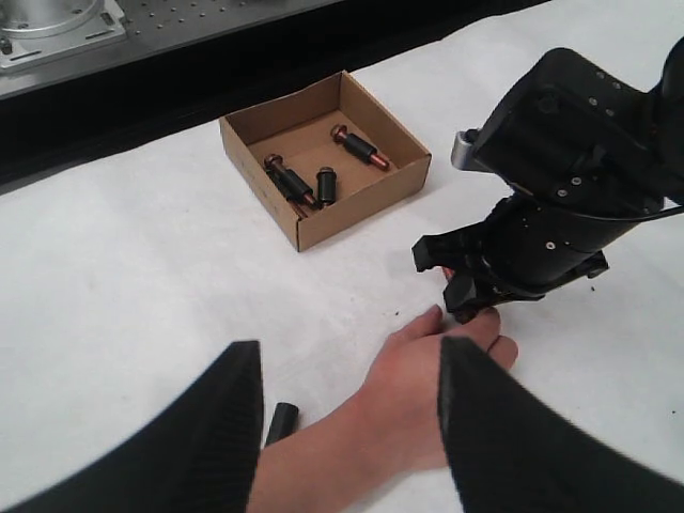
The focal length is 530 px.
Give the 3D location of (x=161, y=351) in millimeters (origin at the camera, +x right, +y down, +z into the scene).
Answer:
(-143, 93, 420)

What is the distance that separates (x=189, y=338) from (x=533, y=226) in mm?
277

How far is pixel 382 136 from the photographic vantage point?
0.545m

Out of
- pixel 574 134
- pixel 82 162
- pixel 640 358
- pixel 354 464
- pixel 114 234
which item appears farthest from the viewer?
pixel 82 162

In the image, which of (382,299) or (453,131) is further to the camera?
(453,131)

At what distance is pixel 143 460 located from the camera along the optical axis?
0.236 ft

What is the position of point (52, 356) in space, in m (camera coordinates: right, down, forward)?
(-0.225, 0.095, 0.413)

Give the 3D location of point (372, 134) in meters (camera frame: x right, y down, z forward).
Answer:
(0.031, -0.106, 0.559)

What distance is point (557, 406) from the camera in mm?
409

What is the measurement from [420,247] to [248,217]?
7.75 inches

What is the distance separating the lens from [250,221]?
0.499 metres

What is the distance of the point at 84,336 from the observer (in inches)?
16.71

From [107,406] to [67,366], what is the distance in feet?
0.159

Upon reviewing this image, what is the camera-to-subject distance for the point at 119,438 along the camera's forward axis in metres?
0.380

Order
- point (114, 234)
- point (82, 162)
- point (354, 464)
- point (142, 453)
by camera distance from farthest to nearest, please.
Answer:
point (82, 162) → point (114, 234) → point (354, 464) → point (142, 453)

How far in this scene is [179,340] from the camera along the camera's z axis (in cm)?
42.6

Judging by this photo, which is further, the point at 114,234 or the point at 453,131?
the point at 453,131

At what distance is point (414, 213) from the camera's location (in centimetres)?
51.4

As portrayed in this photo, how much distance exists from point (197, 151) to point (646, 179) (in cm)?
41.9

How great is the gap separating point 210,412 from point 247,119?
471 millimetres

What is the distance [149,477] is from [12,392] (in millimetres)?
405

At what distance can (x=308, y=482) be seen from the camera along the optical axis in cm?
29.5

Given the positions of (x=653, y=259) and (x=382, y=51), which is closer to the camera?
(x=653, y=259)
